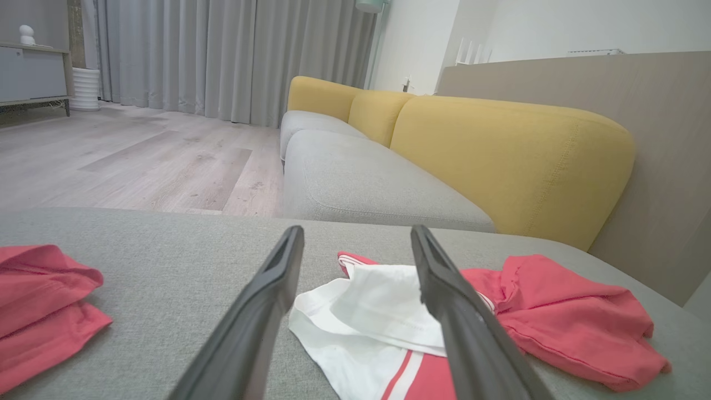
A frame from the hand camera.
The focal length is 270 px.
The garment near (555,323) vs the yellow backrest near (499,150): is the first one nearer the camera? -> Yes.
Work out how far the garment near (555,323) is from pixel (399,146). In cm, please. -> 137.2 cm.
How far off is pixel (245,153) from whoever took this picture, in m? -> 2.074 m.
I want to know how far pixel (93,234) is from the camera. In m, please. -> 0.290 m.
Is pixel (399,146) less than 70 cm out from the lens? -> No.
